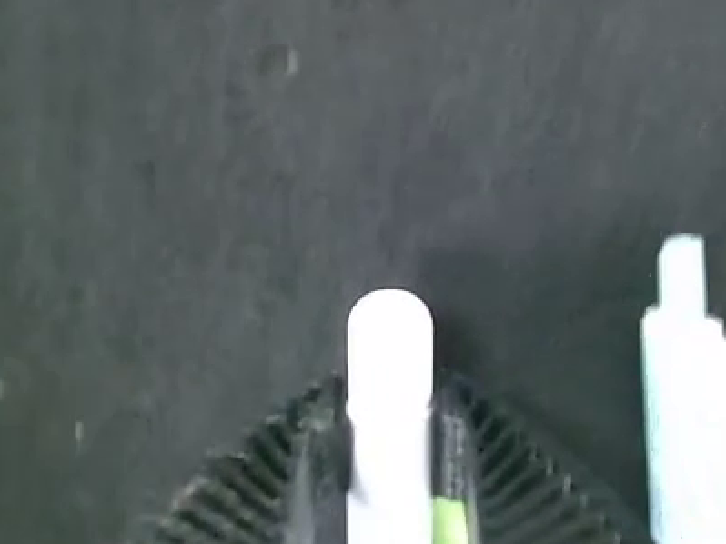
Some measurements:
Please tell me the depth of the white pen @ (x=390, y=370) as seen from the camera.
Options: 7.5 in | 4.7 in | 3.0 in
4.7 in
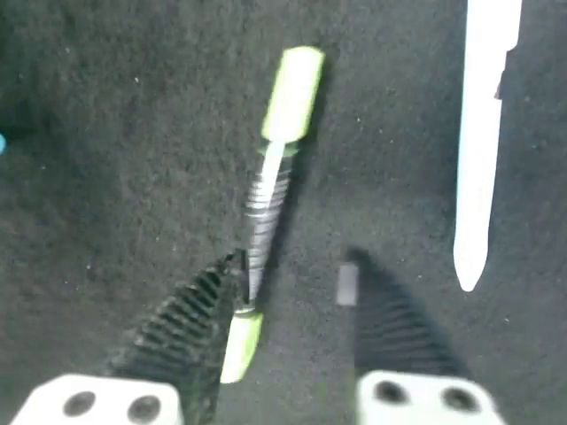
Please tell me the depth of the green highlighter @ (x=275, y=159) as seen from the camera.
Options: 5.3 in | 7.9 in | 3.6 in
5.3 in
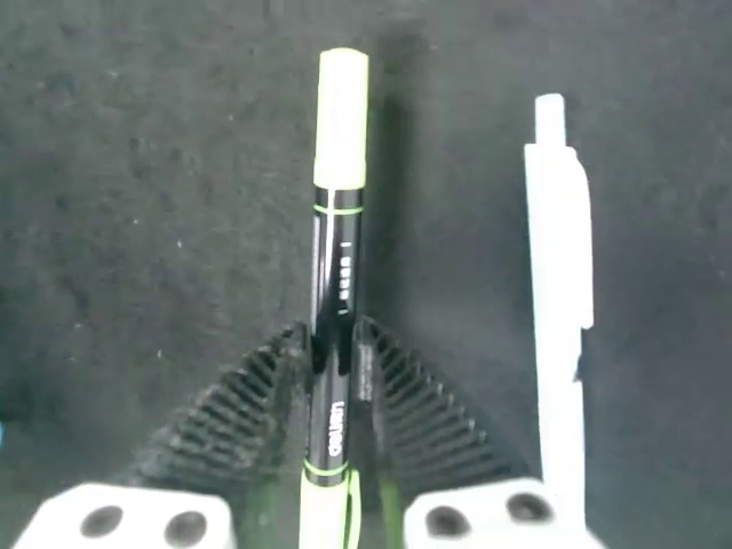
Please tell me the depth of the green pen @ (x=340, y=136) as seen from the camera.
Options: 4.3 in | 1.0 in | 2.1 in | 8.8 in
4.3 in
